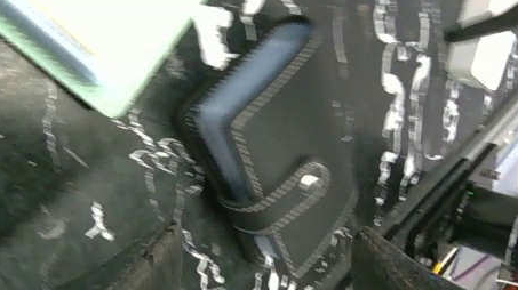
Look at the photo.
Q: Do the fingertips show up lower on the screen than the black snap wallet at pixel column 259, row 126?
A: yes
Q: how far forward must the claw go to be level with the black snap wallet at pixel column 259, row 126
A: 0.051 meters
